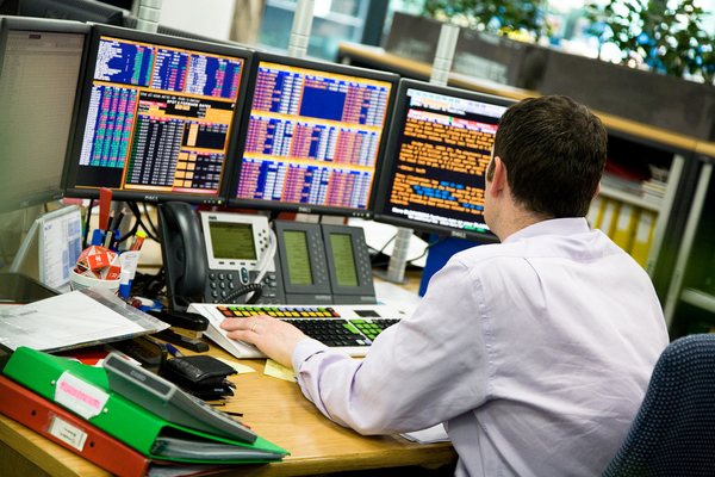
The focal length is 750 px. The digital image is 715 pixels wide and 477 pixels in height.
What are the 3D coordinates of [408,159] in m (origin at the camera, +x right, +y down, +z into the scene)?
(0.14, -0.21, 2.03)

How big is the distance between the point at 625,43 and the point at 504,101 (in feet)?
5.84

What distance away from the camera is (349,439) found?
1.24m

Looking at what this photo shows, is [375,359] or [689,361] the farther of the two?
[375,359]

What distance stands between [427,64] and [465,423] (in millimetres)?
3422

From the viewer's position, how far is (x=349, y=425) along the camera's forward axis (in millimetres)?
1249

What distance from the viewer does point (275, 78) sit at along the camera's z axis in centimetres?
179

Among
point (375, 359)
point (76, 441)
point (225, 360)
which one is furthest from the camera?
point (225, 360)

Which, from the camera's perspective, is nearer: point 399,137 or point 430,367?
point 430,367

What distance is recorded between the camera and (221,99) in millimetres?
1723

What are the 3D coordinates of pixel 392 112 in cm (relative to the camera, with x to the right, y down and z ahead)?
(9, -33, 198)

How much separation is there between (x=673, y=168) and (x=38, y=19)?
8.28 ft

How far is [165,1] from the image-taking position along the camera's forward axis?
153 inches

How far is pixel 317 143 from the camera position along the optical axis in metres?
1.91

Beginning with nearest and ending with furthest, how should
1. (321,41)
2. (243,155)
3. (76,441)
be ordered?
(76,441) → (243,155) → (321,41)

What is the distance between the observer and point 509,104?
203cm

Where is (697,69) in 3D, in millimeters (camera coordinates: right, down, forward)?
(1509, -748, 3338)

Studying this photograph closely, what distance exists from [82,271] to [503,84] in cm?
295

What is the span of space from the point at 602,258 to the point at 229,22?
3.31 m

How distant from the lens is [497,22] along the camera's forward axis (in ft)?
14.4

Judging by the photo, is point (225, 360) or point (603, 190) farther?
point (603, 190)

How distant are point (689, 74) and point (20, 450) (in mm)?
3264

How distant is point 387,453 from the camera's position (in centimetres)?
124
